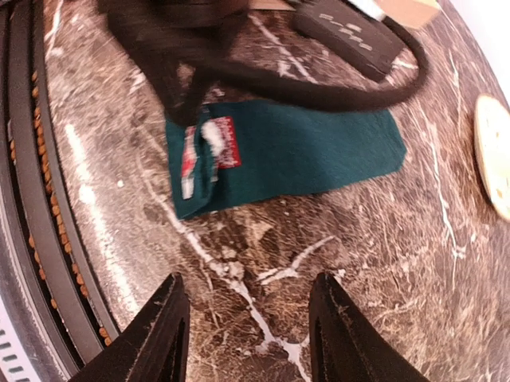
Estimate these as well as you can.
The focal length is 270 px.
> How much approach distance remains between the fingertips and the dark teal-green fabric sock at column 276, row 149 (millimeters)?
Approximately 137 mm.
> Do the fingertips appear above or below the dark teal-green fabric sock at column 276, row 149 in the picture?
Below.
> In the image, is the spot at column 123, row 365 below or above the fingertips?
Below.
